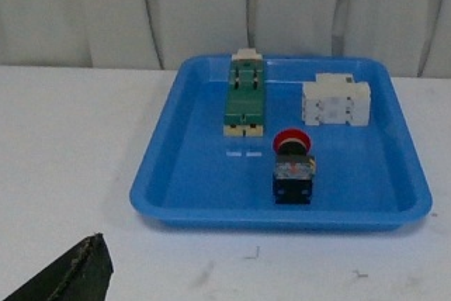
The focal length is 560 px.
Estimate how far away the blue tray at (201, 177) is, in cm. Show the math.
Actual size: about 25.9 cm
Opposite edges: (150, 140), (413, 146)
Size in pixels = sqrt((413 - 150)^2 + (146 - 140)^2) = 263 px
Depth = focal length * actual size / size in pixels = 560 * 25.9 / 263 = 55.1 cm
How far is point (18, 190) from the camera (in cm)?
53.4
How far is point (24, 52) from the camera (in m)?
0.75
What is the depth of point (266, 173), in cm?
56.2
